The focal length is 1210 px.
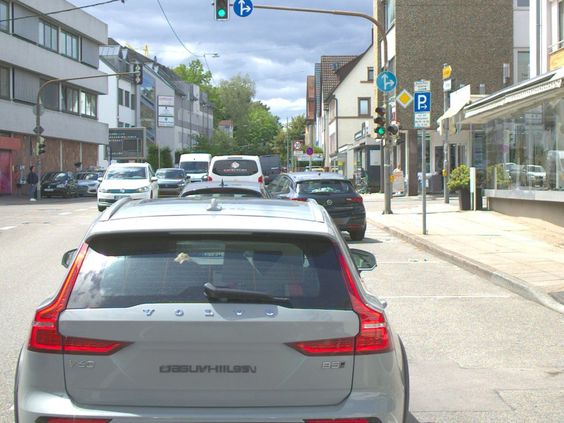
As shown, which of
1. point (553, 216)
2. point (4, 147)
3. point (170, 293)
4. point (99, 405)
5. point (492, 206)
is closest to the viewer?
point (99, 405)

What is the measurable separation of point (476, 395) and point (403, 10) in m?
49.9

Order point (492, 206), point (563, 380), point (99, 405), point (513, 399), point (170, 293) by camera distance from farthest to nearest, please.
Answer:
point (492, 206) > point (563, 380) > point (513, 399) > point (170, 293) > point (99, 405)

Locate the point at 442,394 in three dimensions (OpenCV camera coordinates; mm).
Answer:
(1189, 1347, 8945)

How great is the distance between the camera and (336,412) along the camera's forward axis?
200 inches

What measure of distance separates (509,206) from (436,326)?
20.0 meters

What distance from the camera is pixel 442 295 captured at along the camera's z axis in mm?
15690

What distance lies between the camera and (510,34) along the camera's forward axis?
171 ft

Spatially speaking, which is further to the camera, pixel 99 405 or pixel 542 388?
pixel 542 388

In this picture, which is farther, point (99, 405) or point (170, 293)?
point (170, 293)

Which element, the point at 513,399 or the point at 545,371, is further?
the point at 545,371

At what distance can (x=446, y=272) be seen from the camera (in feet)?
61.7

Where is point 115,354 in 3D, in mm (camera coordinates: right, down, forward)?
(-687, 587, 4977)

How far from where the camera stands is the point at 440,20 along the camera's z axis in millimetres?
51939

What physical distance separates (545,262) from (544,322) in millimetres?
5538

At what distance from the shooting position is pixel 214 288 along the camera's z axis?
7.38m

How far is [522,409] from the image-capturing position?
27.8 feet

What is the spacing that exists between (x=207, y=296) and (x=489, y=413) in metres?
2.40

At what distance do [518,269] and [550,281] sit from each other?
5.70ft

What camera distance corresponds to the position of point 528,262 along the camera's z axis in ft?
61.3

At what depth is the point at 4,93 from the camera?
63.7 m

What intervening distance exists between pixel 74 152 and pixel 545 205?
5436 centimetres

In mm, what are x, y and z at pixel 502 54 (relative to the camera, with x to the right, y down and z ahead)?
(9494, -6715, 52003)
